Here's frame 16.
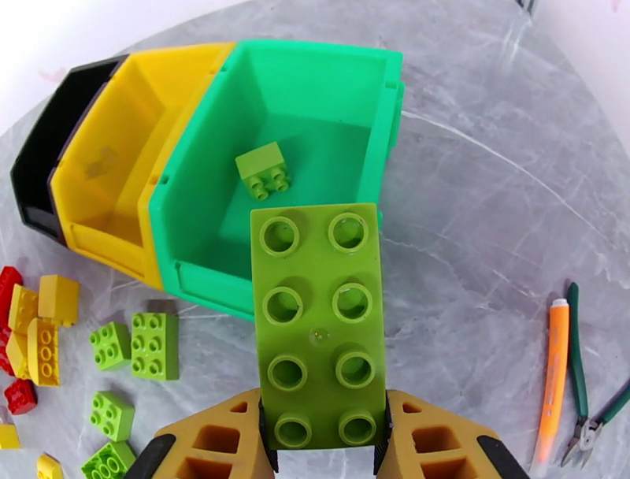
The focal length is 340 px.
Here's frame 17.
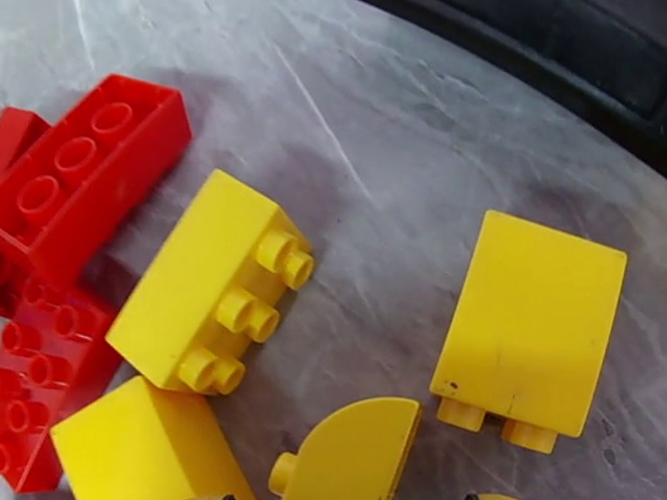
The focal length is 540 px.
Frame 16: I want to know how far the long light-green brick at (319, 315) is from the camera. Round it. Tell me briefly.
Depth: 8 centimeters.
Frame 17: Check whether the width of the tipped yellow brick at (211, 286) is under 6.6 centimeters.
Yes
